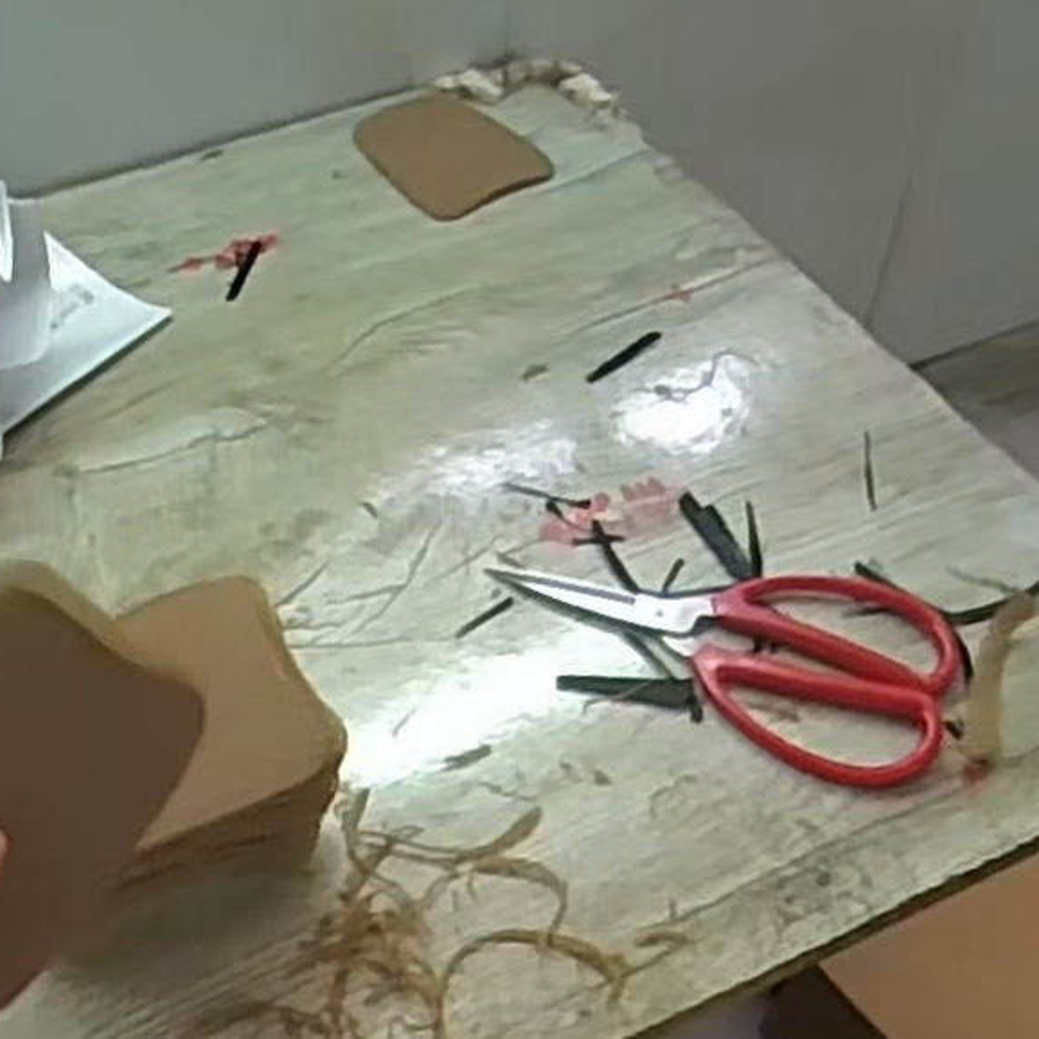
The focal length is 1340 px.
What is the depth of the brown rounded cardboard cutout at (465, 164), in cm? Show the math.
Opposite edges: (353, 128), (553, 172)
Physical span ≈ 12.6 cm
Apparent span = √((553 − 353)² + (172 − 128)²) = 205 px
Distance from the camera = focal length × physical span / apparent span = 1340 × 12.6 / 205 = 82.4 cm
